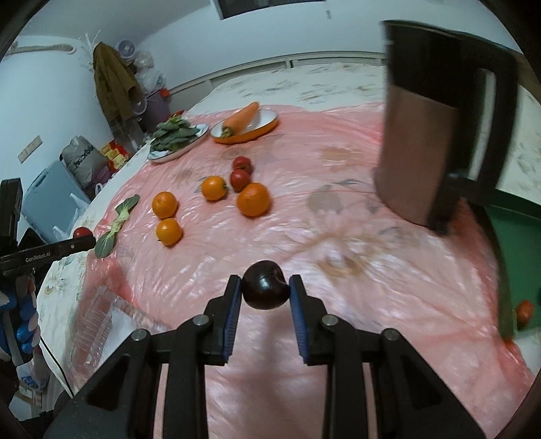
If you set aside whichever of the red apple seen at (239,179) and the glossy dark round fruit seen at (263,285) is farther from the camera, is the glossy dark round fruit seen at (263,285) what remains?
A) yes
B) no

A

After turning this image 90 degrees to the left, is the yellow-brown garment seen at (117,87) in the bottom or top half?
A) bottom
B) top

A

